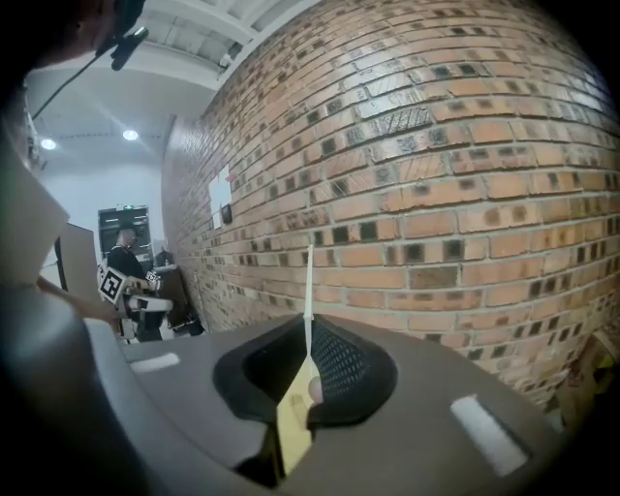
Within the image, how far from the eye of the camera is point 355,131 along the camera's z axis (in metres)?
0.31

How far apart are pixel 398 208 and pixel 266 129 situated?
0.55 metres

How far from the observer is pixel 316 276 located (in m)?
0.45

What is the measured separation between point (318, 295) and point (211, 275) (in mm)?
992

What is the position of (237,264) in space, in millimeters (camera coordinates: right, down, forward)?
(-386, 116, 723)

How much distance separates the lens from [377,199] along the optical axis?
1.036 ft

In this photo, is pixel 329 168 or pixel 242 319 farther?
pixel 242 319

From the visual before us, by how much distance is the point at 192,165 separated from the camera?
3.464 feet

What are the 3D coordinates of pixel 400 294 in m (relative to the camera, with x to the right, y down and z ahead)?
(0.221, 0.128, 0.316)

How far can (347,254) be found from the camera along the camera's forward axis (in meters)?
0.38

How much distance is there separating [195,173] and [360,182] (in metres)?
1.39

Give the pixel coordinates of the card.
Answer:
(307, 287)

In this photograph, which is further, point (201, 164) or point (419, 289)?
point (201, 164)

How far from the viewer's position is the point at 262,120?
1.570 feet

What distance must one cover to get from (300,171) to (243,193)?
0.32 metres

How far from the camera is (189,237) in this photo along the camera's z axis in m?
1.31

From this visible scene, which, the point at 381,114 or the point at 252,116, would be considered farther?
the point at 252,116

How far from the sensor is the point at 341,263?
1.290 feet
